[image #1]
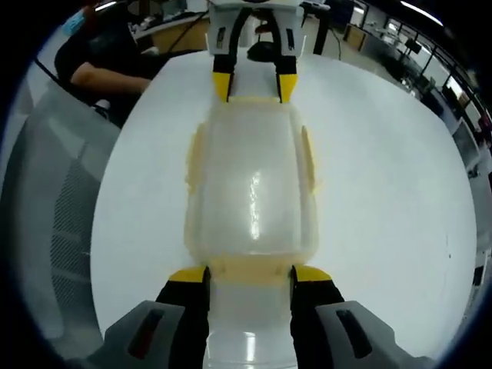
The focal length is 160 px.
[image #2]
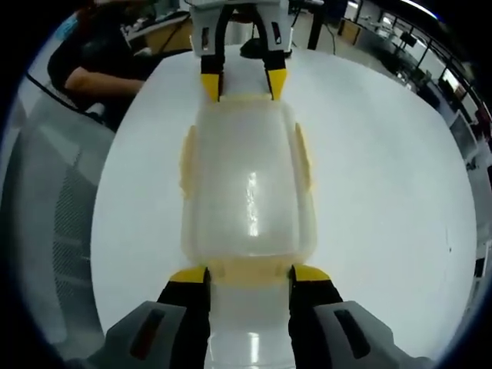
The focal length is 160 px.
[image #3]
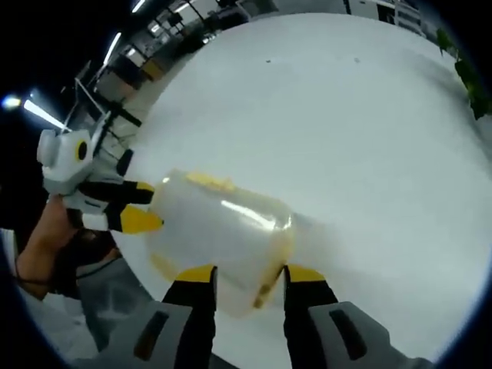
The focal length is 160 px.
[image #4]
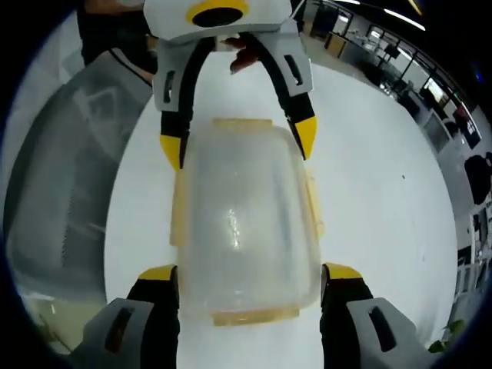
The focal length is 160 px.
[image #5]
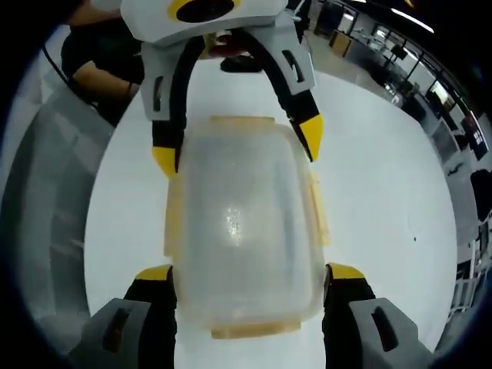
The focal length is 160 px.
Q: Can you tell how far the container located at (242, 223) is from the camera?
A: 13.3 cm
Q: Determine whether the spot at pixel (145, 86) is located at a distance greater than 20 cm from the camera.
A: no
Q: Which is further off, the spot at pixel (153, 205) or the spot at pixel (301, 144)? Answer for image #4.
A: the spot at pixel (153, 205)
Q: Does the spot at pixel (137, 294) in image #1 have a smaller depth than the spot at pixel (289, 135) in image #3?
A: yes
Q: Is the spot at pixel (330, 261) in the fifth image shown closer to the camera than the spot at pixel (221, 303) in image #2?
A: no
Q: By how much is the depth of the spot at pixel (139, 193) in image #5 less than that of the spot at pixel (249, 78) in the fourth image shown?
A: 14.2 cm
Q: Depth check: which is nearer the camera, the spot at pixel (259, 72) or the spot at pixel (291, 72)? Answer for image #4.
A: the spot at pixel (291, 72)
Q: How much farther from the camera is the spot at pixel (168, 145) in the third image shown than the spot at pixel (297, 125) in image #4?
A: 22.5 cm
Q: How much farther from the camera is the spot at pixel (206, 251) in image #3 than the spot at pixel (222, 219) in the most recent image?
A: 8.1 cm
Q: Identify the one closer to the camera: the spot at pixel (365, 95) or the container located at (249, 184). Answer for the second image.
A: the container located at (249, 184)
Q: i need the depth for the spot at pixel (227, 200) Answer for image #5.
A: 14.0 cm
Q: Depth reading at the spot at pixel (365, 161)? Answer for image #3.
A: 16.4 cm
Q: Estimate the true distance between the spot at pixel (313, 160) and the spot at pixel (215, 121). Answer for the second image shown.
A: 11.6 cm
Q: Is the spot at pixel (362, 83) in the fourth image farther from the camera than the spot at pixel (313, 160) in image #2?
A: yes
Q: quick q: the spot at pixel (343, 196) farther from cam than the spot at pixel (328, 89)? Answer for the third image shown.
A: no
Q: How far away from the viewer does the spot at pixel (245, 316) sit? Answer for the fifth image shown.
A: 9.7 cm
